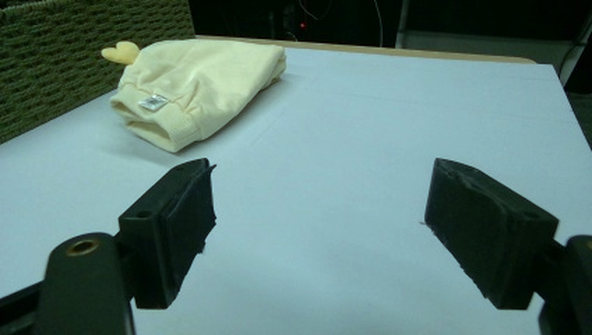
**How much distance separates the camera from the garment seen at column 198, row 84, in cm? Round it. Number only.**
32

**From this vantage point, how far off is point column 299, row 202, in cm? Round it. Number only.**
23

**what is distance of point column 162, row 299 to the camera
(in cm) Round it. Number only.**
7

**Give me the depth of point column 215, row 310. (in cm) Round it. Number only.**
16

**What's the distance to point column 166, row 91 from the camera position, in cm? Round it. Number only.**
30

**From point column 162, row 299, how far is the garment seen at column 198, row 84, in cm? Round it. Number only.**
29

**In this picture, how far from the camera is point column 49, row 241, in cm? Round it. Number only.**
21

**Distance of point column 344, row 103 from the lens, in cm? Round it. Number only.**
34

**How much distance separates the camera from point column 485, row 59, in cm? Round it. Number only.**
45

